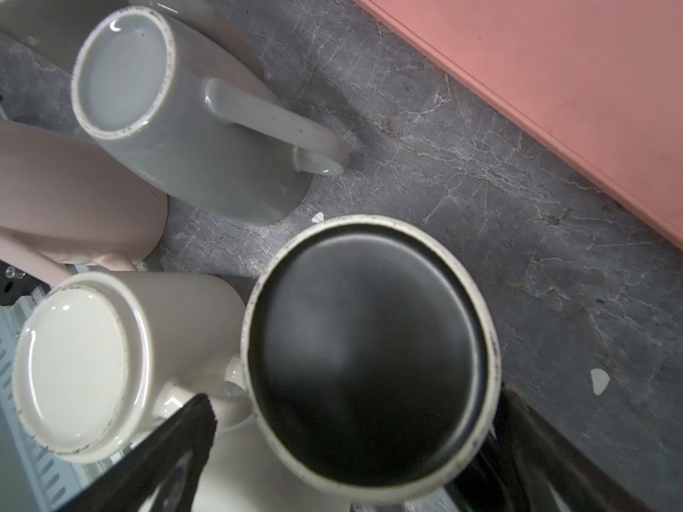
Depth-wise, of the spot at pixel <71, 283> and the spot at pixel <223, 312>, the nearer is the spot at pixel <71, 283>.
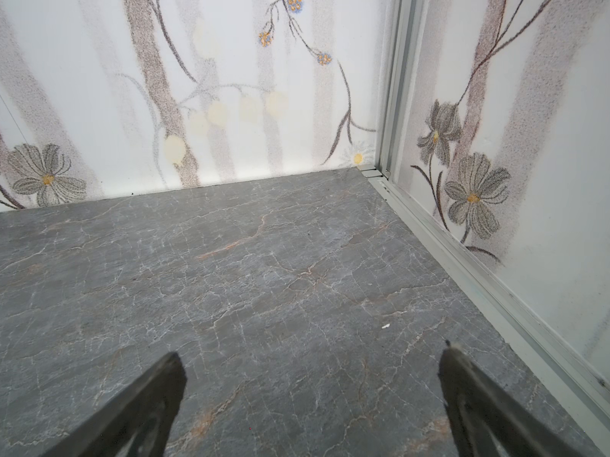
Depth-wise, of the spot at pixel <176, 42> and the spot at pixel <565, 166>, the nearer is the spot at pixel <565, 166>.
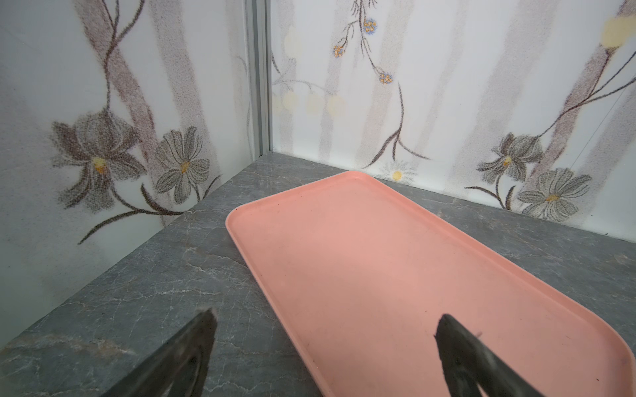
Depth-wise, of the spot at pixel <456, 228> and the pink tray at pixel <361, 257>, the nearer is the pink tray at pixel <361, 257>.
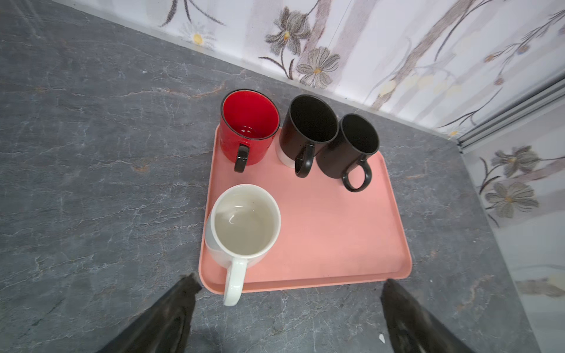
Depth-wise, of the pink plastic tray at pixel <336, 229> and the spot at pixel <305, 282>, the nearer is the spot at pixel <305, 282>.
